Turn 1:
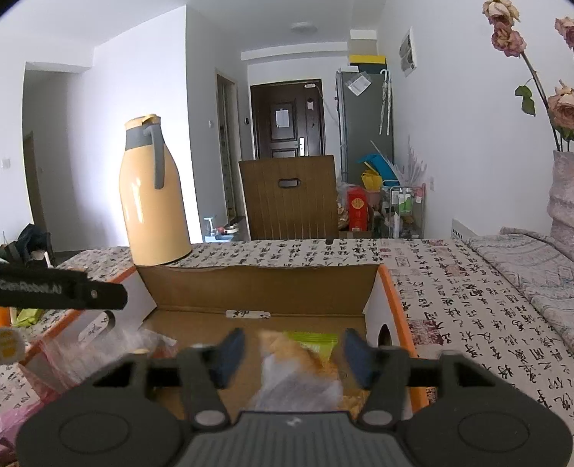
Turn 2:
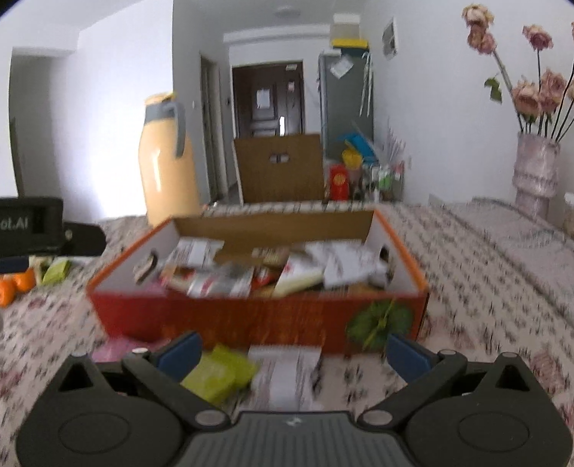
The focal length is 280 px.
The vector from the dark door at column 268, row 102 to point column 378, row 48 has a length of 8.3 feet.
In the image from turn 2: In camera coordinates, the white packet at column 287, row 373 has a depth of 0.6 feet.
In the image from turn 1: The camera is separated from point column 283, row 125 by 14.9 feet.
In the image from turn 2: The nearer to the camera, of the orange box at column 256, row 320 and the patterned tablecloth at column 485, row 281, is the orange box.
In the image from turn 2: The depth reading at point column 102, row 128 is 8.3 feet.
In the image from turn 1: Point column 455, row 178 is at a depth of 4.2 feet.
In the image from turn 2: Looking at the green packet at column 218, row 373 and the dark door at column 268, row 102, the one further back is the dark door.
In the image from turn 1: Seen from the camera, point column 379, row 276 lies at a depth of 0.9 feet.
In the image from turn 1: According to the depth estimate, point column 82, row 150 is 9.0 feet from the camera.
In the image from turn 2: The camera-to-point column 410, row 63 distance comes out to 5.1 feet.
